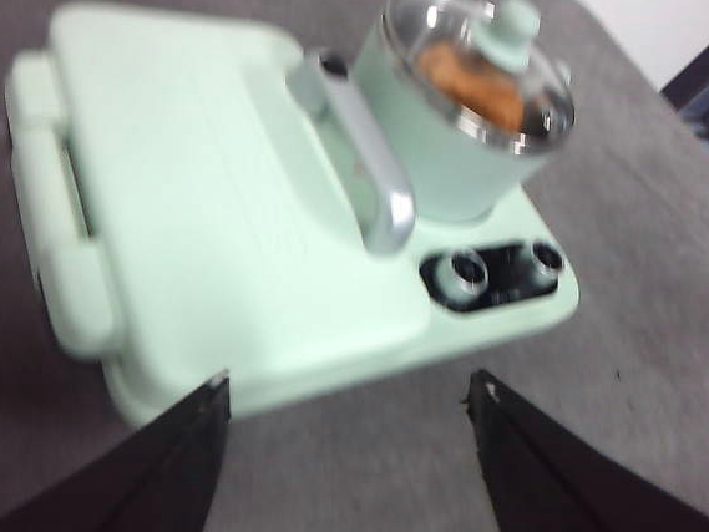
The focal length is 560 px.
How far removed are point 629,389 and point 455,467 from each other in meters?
0.212

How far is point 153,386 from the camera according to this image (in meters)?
0.245

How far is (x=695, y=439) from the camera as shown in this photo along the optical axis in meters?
0.502

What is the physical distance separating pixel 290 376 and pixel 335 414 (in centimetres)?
10.0

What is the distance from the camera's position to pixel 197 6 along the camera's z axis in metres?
0.517

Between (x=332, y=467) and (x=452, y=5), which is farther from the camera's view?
(x=452, y=5)

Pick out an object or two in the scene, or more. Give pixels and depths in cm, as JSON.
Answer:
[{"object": "lid", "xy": [528, 30], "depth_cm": 36.4}, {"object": "potatoes", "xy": [472, 80], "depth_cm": 38.5}]

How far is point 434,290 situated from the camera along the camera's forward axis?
1.209 ft

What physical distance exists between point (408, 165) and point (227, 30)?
0.499 feet

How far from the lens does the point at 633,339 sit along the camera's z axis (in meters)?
0.539

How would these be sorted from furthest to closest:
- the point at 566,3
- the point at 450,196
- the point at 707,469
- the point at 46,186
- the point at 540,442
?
the point at 566,3 > the point at 707,469 > the point at 450,196 > the point at 46,186 > the point at 540,442

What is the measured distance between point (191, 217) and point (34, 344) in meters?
0.114

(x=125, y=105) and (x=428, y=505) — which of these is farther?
(x=428, y=505)

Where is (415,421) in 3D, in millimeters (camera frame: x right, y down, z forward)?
(41, 105, 384)

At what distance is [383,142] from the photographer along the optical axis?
32.1cm

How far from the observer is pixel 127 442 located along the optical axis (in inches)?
3.62

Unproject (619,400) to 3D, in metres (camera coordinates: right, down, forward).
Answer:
(0.225, 0.114, 0.486)

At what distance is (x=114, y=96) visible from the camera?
304 millimetres
